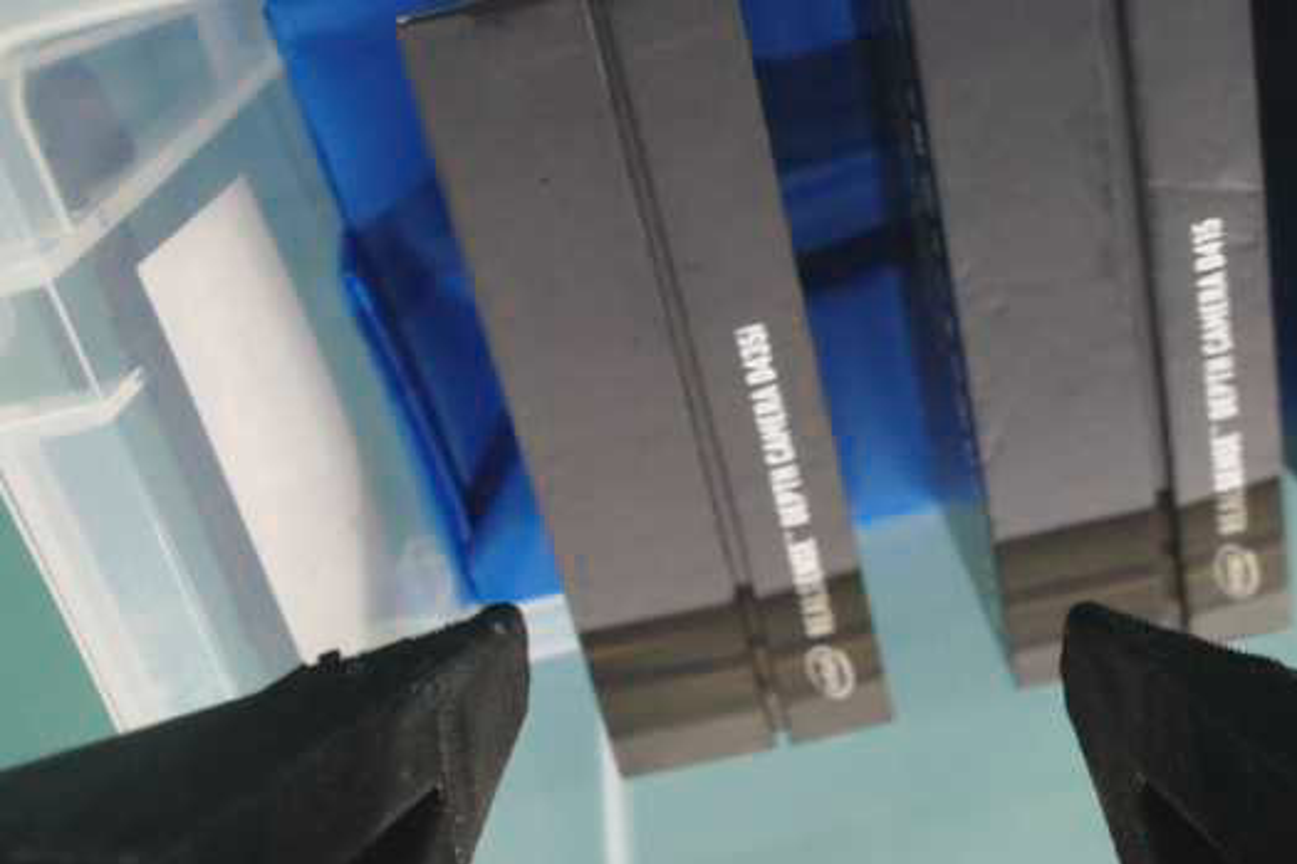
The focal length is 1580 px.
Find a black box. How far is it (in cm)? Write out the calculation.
Position in the image: (597, 125)
Opposite edges: (511, 404), (806, 330)
Size in the image = √((806 − 511)² + (404 − 330)²) = 304 px
Physical size ≈ 5.2 cm
Depth = focal length × physical size / size in the image = 1580 × 5.2 / 304 = 27.0 cm
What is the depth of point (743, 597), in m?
0.290
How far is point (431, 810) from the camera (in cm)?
14.2
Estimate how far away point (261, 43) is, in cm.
30.4
